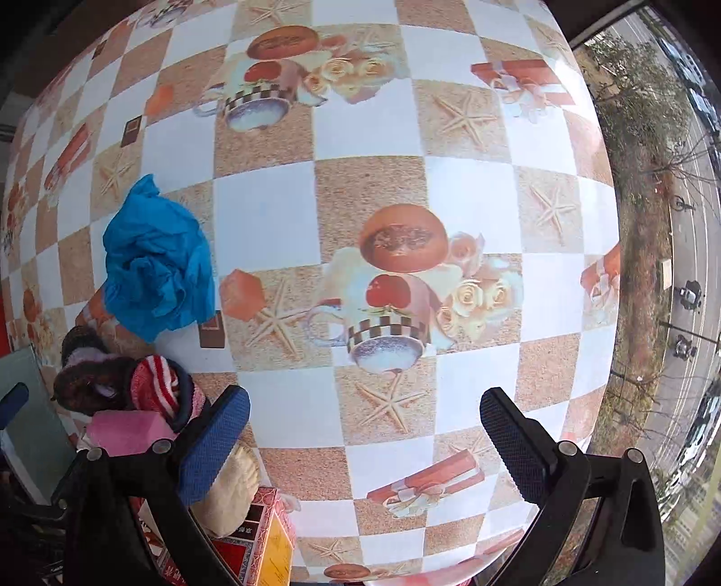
(1) What's the camera depth reading for the surface at (206, 151)? (in cm)
Solution: approx. 14.0 cm
(2) In this picture, how far from the camera is the surface at (485, 211)? (in cm)
Solution: approx. 15.9 cm
(3) Let me know the depth of the surface at (263, 256). (in cm)
Solution: approx. 15.6 cm
(4) Guess how far the surface at (231, 478) is from the lens. (in cm)
Solution: approx. 14.0 cm
(5) Say how far the surface at (412, 129) is from the surface at (294, 192). (in cm)
Solution: approx. 8.4 cm
(6) Let me know the depth of the surface at (148, 386). (in cm)
Solution: approx. 13.6 cm
(7) Along the viewing direction, how far away is the surface at (412, 129)? (in cm)
Solution: approx. 14.6 cm
